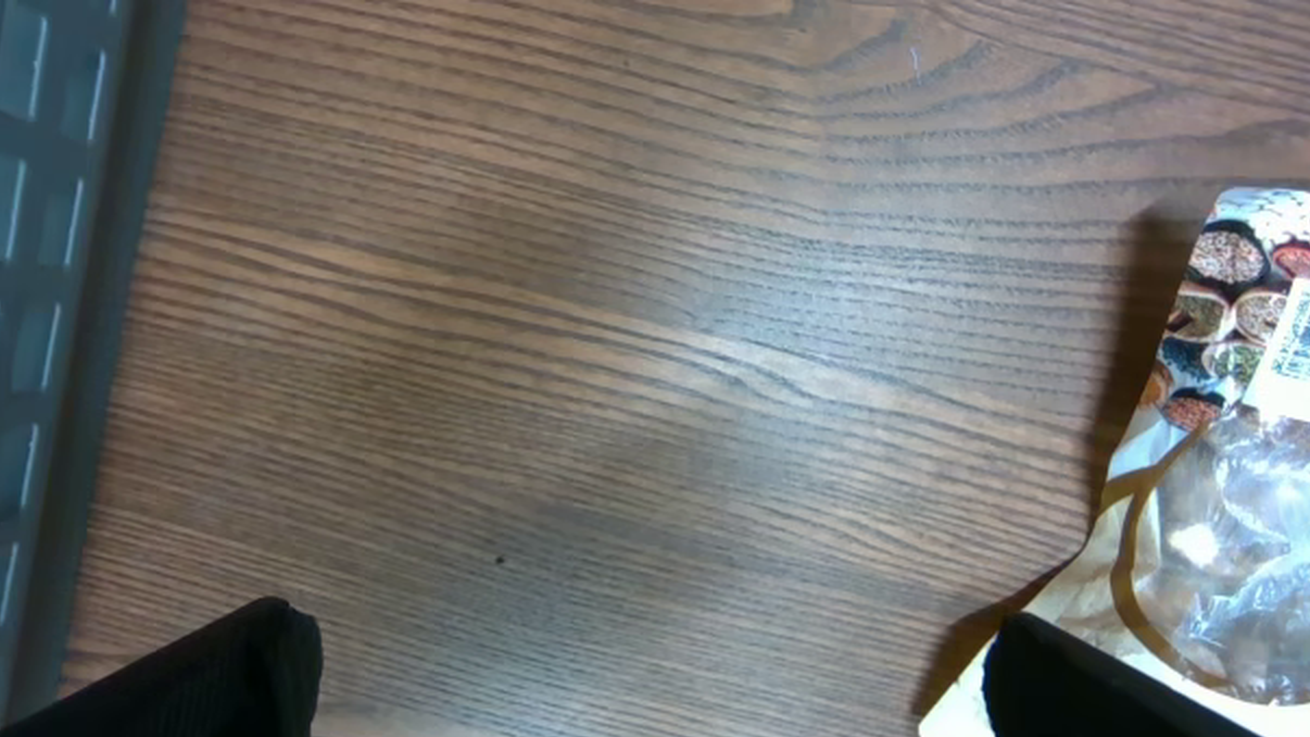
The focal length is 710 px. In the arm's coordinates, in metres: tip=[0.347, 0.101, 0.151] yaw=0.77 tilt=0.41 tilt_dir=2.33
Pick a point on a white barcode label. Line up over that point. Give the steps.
White barcode label: pixel (1291, 388)
Spot straight below the gripper: (641, 468)
Gap right in the image ~ 0.190 m
Gap up in the image ~ 0.032 m
Image right, in the arm's axes = (cos(yaw), sin(yaw)) = (cos(0.77), sin(0.77)) = (0.718, 0.696)
Image up, in the arm's axes = (-sin(yaw), cos(yaw)) = (-0.696, 0.718)
Move = gap right * image right + gap up * image up = 0.190 * (0.718, 0.696) + 0.032 * (-0.696, 0.718) = (0.114, 0.155) m
New position = tip + move = (0.347, 0.101) + (0.114, 0.155) = (0.461, 0.256) m
Distance to move = sqrt(0.114**2 + 0.155**2) = 0.192 m
Already lined up (within 0.02 m)? 0.192 >= 0.02, so no
